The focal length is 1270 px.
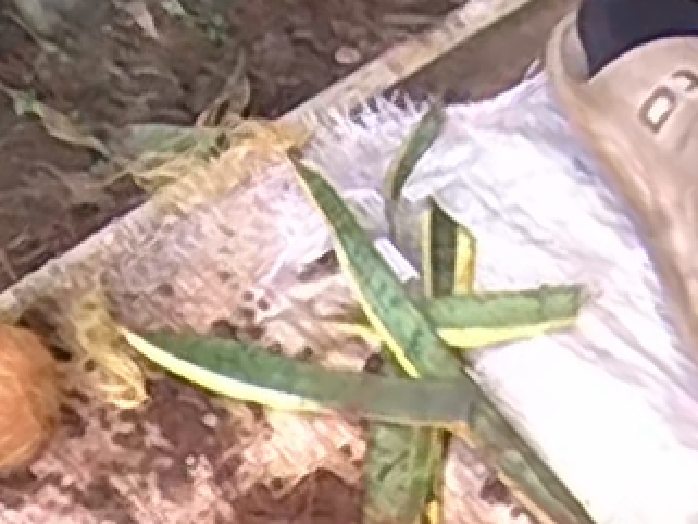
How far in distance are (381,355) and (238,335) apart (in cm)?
8.6

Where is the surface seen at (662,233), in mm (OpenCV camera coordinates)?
(178, -15, 758)

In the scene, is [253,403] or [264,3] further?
[264,3]

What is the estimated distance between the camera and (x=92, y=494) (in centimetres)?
69.5

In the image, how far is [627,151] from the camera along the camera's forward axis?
763mm

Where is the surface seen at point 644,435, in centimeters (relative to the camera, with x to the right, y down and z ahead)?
(15.9, 9.5, 70.8)

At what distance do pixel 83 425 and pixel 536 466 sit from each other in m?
0.253

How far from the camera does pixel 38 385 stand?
66.1cm

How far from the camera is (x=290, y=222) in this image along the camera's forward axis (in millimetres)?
781

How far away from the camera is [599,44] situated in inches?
30.78

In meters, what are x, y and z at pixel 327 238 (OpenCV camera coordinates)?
(-0.013, -0.014, 0.748)

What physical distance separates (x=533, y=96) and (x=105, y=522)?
15.03 inches

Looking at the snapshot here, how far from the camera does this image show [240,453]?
71.2 centimetres

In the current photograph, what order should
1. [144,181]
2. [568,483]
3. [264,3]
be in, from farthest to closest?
[264,3]
[144,181]
[568,483]

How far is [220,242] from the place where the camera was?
0.785 metres

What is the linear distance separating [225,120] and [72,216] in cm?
11.3

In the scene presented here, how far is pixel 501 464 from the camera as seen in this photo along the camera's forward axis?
2.310 feet

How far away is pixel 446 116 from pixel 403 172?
0.053 m

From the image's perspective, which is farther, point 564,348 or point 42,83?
point 42,83

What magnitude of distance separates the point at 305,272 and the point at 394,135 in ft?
0.371

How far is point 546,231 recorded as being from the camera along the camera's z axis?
79.6 centimetres

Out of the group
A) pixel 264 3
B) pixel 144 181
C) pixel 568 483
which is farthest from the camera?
pixel 264 3
